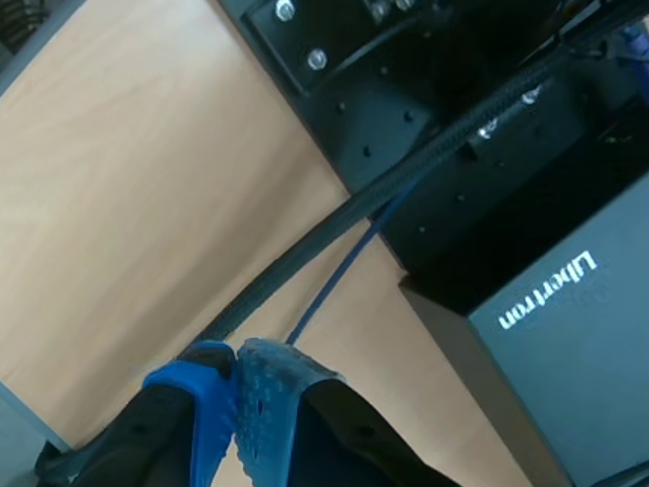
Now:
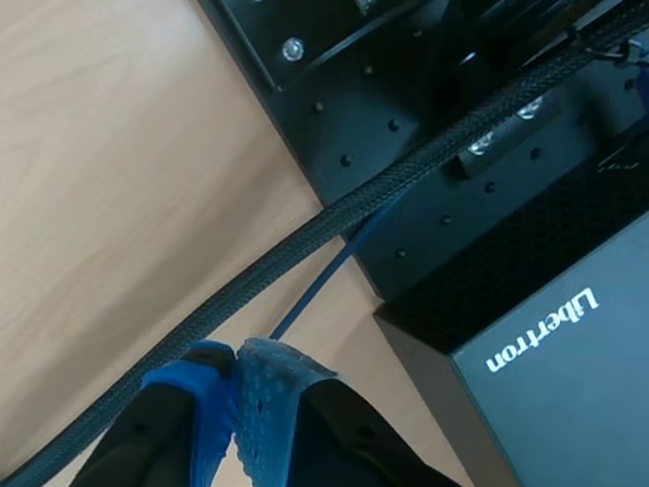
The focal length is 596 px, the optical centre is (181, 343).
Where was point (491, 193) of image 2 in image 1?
[499, 171]
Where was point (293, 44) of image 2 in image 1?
[317, 54]
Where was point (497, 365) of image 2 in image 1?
[509, 323]
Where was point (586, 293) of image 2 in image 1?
[584, 255]
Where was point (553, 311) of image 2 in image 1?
[556, 272]
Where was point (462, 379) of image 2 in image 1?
[478, 336]
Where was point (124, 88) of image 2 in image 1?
[172, 102]
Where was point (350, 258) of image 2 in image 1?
[376, 236]
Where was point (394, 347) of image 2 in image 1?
[418, 313]
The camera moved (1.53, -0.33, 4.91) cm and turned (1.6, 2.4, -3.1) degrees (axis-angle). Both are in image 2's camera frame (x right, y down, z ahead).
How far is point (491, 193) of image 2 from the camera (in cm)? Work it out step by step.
Same point in image 1: (499, 171)
Lens distortion: small
With the camera's turn undone = (499, 171) rotated by (-1.6, -2.4, 3.1) degrees = (474, 209)
Disparity in x = 474 - 491 = -17 px
Pixels from centre = 474 - 181 = 293 px
Depth = (focal length * move right - pixels from centre * move ahead) / disparity = (596 * 1.53 - 293 * 4.91) / (-17) = (911.88 - 1438.63) / (-17) = -526.75 / (-17) = 31.0 cm
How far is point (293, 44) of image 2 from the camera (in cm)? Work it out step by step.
Same point in image 1: (317, 54)
Lens distortion: small
With the camera's turn undone = (317, 54) rotated by (-1.6, -2.4, 3.1) degrees = (304, 84)
Disparity in y = 84 - 44 = 40 px
Pixels from centre = 84 - 343 = -259 px
Depth = (focal length * move down - pixels from centre * move ahead) / disparity = (596 * (-0.33) - (-259) * 4.91) / 40 = (-196.68 - (-1271.69)) / 40 = 1075.01 / 40 = 26.9 cm
